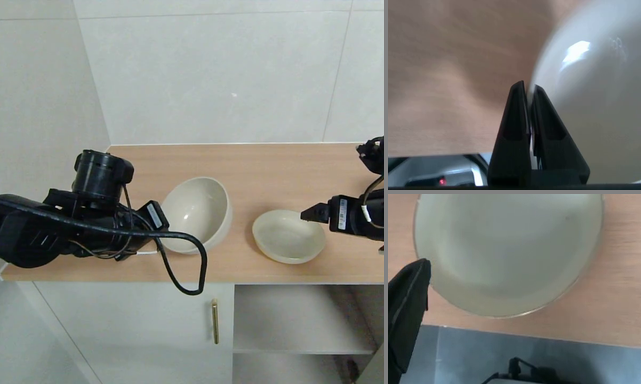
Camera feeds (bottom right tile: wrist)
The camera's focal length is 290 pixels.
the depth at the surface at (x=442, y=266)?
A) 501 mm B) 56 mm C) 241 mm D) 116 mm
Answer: C
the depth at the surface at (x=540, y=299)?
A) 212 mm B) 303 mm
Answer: A
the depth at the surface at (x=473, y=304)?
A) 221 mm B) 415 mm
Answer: A
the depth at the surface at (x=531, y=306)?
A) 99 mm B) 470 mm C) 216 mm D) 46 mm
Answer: C
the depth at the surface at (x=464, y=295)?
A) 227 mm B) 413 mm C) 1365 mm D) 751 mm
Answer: A
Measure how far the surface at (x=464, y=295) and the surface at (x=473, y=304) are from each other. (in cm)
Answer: 1.3 cm
